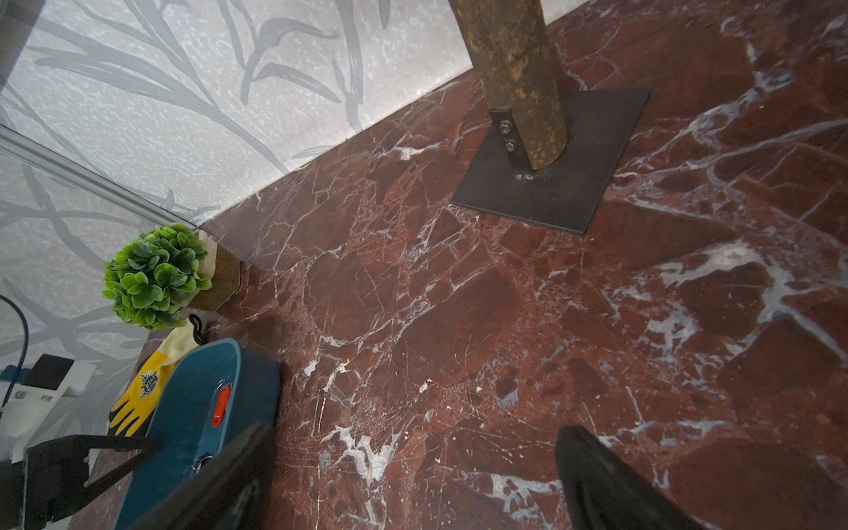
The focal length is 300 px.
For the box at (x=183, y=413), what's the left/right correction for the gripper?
12 in to the left

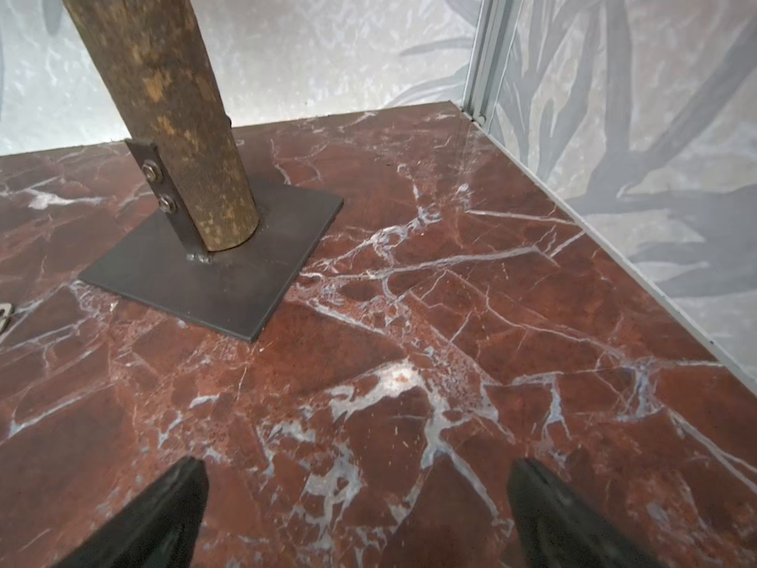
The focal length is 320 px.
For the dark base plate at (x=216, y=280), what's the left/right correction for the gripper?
4 in to the left

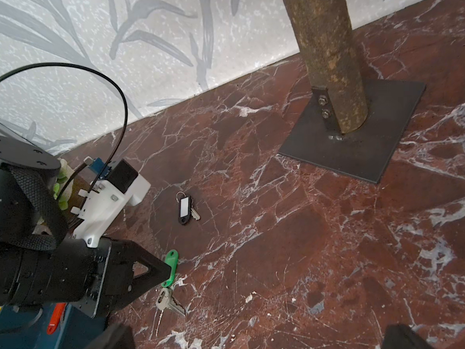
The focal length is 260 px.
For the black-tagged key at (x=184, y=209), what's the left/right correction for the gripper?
5 in to the left

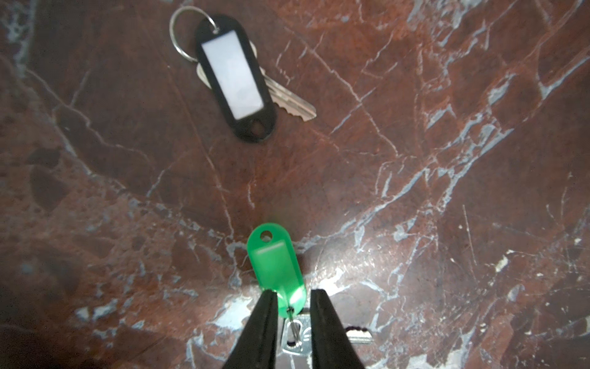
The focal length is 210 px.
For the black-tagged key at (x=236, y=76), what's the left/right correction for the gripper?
1 in to the left

